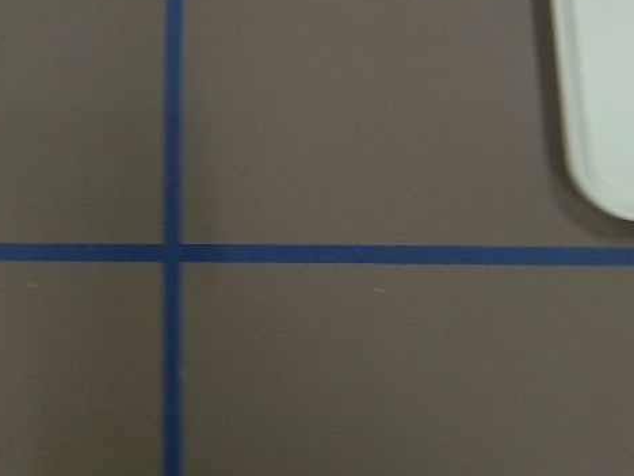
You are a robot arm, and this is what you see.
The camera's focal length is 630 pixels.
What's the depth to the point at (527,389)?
about 32.6 cm
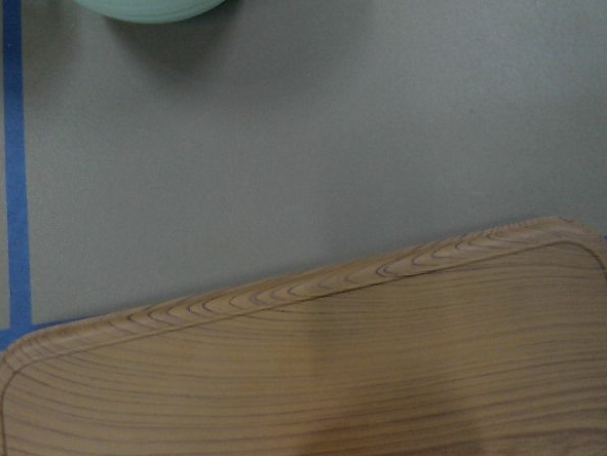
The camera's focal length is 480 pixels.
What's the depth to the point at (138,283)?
about 23.2 cm
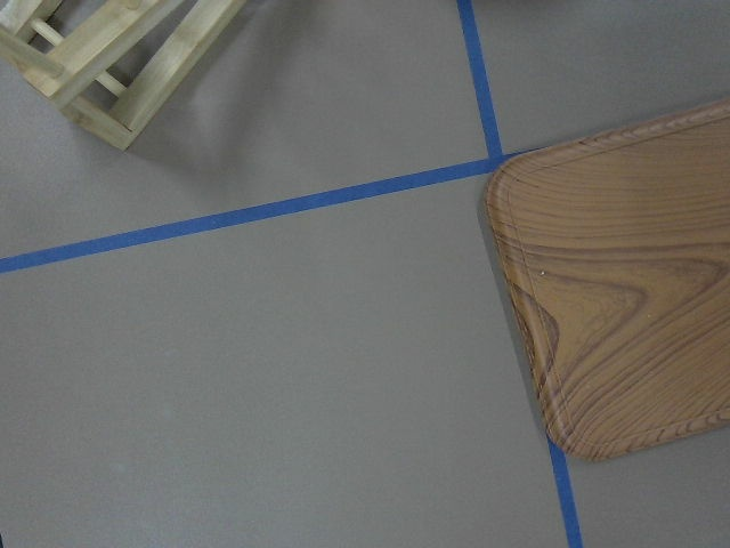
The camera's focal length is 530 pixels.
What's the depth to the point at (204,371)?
about 37.4 cm
